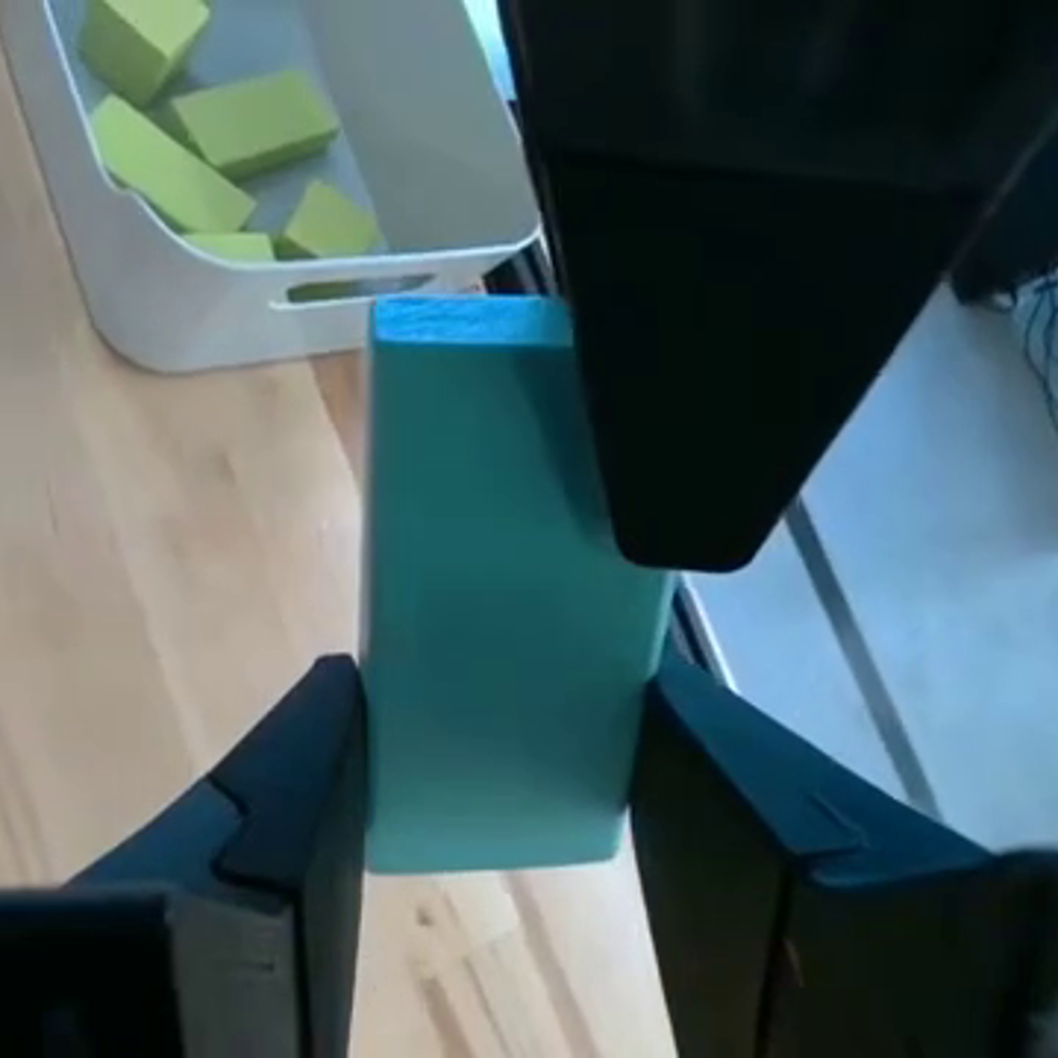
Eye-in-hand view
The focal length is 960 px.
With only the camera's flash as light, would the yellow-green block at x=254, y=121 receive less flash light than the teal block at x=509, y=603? yes
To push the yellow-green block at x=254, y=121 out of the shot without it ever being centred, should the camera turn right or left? right
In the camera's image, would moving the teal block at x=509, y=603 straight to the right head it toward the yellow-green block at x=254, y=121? no
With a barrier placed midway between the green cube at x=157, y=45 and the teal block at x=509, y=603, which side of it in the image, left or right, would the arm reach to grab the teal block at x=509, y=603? right
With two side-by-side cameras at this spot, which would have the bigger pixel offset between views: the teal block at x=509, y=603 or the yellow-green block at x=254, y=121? the teal block
